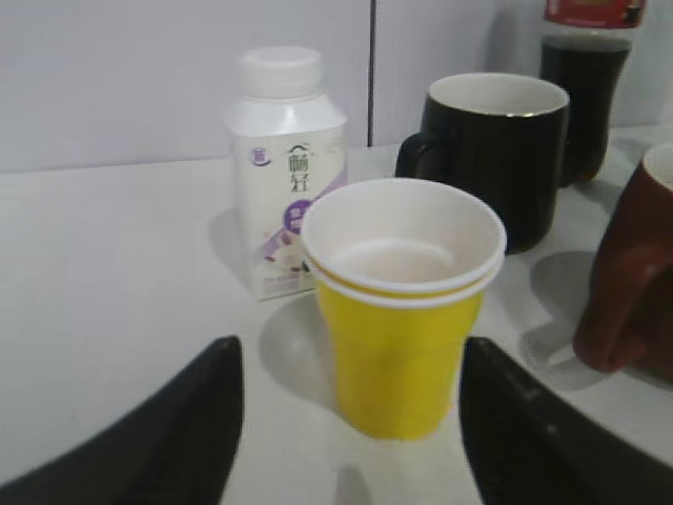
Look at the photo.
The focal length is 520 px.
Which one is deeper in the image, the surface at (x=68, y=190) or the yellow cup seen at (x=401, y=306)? The surface at (x=68, y=190)
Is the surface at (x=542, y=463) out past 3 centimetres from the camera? Yes
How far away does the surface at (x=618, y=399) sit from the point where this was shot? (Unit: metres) 0.216 metres
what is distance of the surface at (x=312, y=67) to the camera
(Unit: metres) 0.242 metres
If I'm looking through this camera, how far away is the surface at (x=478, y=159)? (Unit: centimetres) 28.7 centimetres
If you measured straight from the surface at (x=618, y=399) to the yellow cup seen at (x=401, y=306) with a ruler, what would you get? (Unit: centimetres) 12.4 centimetres
